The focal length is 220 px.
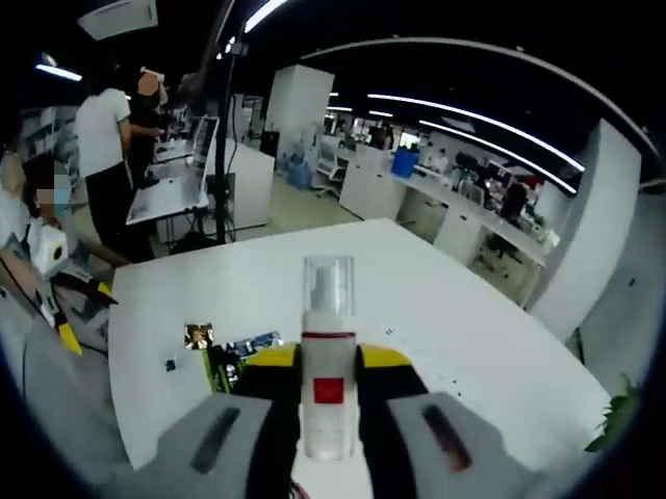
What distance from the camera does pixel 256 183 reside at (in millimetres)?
1999

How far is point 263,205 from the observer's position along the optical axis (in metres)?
2.18

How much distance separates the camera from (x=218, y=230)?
0.77m

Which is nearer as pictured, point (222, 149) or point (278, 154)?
point (222, 149)

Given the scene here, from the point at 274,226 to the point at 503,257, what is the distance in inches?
133.00

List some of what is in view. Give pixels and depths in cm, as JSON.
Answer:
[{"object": "white table", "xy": [437, 323], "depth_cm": 50.7}, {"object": "pump bottle", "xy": [328, 359], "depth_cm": 9.6}]

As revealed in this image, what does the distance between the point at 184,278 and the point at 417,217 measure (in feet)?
10.96

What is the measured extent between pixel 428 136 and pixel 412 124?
50.3 cm

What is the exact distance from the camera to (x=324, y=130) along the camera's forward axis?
11.802 feet

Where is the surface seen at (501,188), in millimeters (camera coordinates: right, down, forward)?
(3377, -1185, 3250)

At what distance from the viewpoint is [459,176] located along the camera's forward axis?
3854 mm

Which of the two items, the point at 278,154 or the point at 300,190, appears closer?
the point at 300,190

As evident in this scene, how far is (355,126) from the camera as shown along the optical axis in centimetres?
453.3

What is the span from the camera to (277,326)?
41.9 cm

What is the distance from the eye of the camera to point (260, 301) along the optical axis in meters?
0.47

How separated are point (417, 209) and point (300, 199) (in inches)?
70.83

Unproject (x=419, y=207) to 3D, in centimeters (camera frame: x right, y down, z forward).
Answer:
(136.5, -62.9, 313.3)

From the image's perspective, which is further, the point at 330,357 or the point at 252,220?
the point at 252,220
